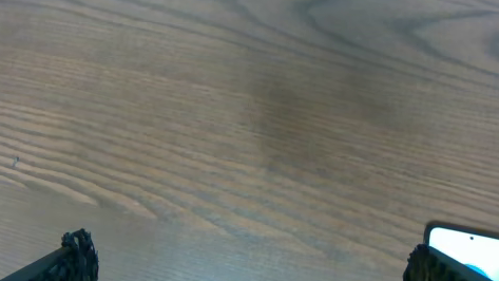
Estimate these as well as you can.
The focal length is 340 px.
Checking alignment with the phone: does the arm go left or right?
right
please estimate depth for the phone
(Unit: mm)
about 297 millimeters
